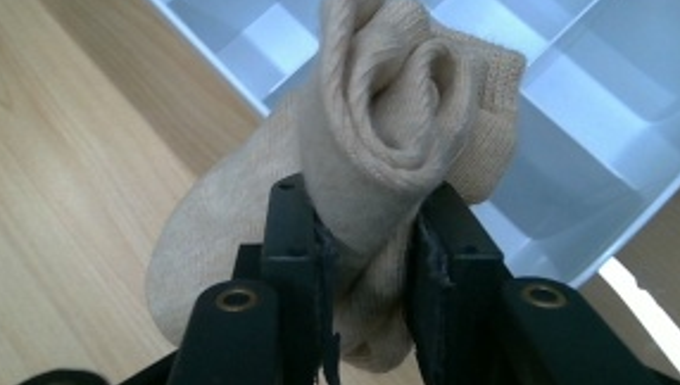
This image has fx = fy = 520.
Input: Range to the sock at (x=393, y=120)? Answer in a sentence.
Output: Along the camera's viewing axis, the sock at (x=393, y=120) is 8.2 cm out.
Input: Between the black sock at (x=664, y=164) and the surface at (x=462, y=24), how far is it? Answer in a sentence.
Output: This photo doesn't show any black sock.
